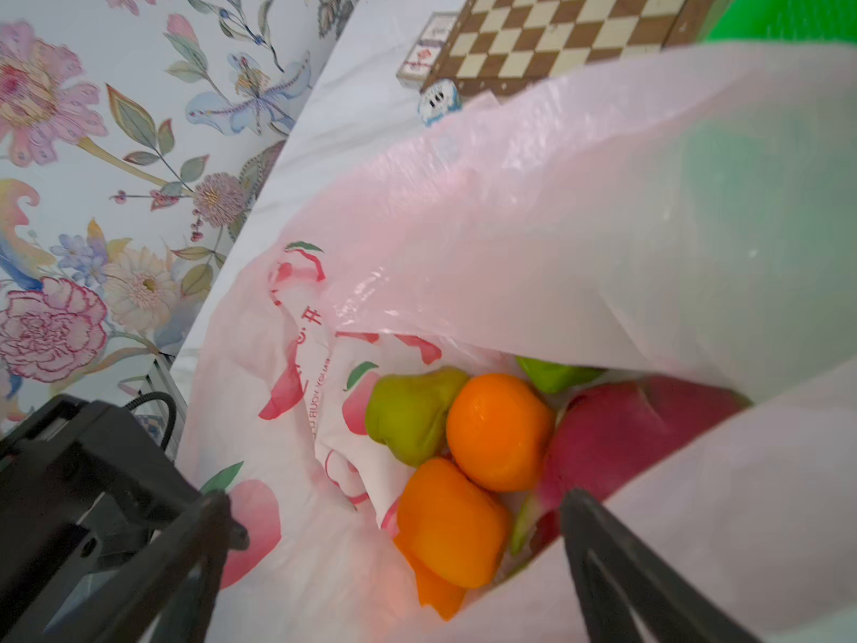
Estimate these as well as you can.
Along the image's horizontal axis, which side of the jaws does the smooth orange at (x=499, y=418) fall on? Answer in JSON.
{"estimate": "right"}

to avoid bumping into the greenish pear at (x=410, y=400), should the gripper go left or right? Answer in JSON.
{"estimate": "left"}

